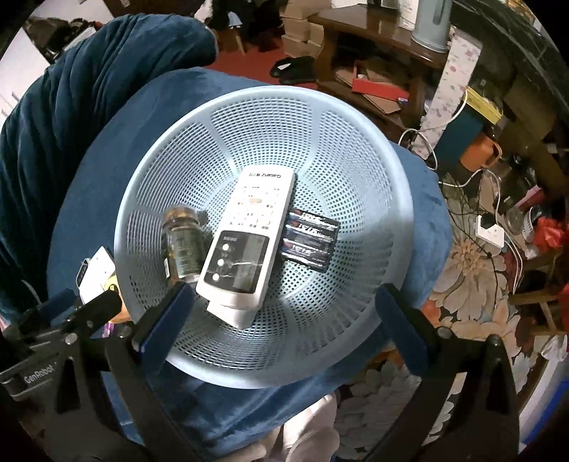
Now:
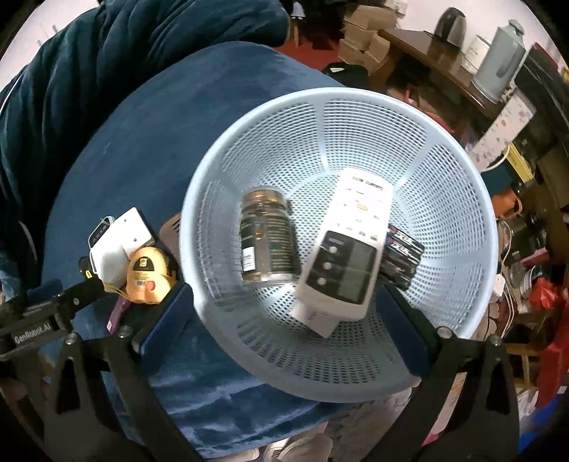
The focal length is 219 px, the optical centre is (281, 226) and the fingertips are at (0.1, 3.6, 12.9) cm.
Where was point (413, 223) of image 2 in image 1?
[326, 200]
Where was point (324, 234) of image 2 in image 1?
[219, 235]
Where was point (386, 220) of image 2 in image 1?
[282, 206]
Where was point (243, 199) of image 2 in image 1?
[162, 220]
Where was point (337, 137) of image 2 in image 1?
[236, 140]
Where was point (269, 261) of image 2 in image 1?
[179, 267]
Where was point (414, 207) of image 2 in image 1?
[325, 184]
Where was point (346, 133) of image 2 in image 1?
[243, 134]
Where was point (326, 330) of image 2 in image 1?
[237, 322]
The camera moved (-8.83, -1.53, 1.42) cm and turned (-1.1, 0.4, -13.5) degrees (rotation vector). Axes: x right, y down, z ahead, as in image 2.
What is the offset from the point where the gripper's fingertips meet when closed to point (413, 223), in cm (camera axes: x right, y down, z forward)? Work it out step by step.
In image 1: (326, 200)
Lens distortion: too large to triangulate
Depth by eye ~ 19.6 cm
Right of the camera ~ 13.6 cm
Down from the camera ~ -0.4 cm
Offset = (right, down, depth) - fingertips = (13.6, -0.4, 19.6) - (0.1, 3.6, 12.9) = (13.5, -4.0, 6.7) cm
Would the fingertips close on that exact spot? no
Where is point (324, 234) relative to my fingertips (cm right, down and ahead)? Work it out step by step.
In image 1: (219, 235)
Lens distortion: small
Corrected for the turn = (219, 235) rotated by (1.1, -0.4, 13.5) degrees = (217, 216)
Parallax in x = 217 - 324 = -107 px
Pixels from centre = 217 - 281 = -64 px
Depth = (focal length * move right - pixels from centre * move ahead) / parallax = (219 * (-8.83) - (-64) * 1.42) / (-107) = (-1933.77 - (-90.88)) / (-107) = -1842.89 / (-107) = 17.2 cm
Right of the camera = (x - centre x) * depth / focal length = (324 - 281) * 17.2 / 219 = 3.4 cm
Down from the camera = (y - centre y) * depth / focal length = (234 - 226) * 17.2 / 219 = 0.6 cm
Offset = (right, down, depth) - fingertips = (3.4, 0.6, 17.2) - (0.1, 3.6, 12.9) = (3.3, -3.0, 4.3) cm
Would the fingertips close on that exact spot? no
